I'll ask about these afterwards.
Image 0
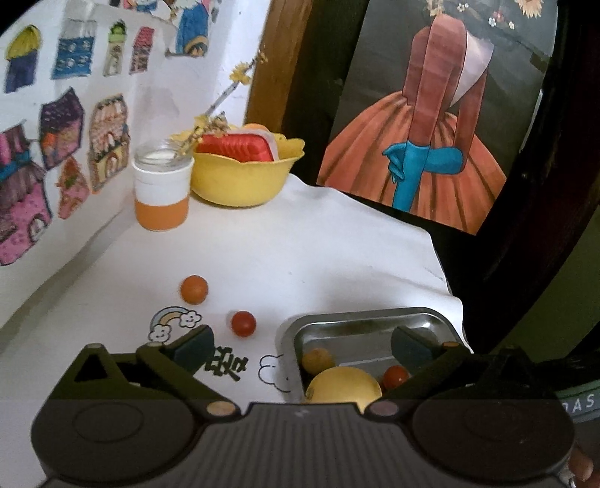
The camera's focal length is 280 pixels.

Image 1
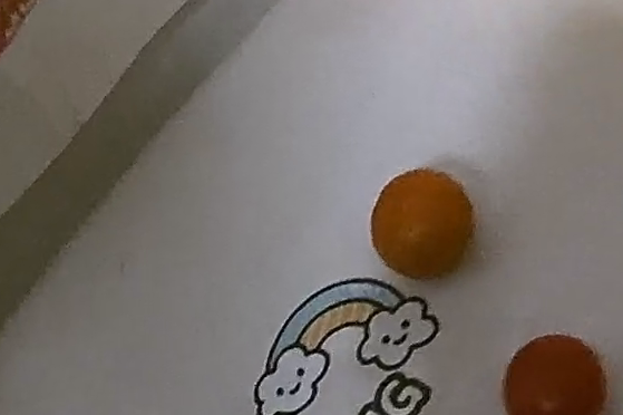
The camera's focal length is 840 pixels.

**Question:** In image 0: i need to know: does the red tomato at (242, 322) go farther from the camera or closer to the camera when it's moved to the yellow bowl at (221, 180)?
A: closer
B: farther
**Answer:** B

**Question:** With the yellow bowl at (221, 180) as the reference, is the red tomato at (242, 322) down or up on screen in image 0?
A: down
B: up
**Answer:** A

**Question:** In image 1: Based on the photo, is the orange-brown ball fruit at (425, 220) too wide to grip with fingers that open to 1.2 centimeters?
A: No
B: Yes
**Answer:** B

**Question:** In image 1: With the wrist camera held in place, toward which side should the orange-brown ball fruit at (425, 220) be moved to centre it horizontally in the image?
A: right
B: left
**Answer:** B

